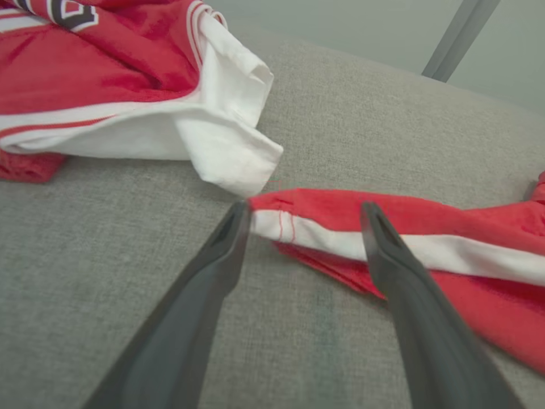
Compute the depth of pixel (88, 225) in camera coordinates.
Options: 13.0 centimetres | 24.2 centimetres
13.0 centimetres
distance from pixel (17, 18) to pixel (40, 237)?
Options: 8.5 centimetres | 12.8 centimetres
12.8 centimetres
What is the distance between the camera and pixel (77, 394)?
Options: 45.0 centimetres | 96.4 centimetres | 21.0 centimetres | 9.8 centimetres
9.8 centimetres
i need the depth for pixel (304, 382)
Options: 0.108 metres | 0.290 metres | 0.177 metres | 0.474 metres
0.108 metres
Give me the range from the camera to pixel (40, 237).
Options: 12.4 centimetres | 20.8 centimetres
12.4 centimetres
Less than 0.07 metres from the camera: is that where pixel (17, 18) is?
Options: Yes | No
No
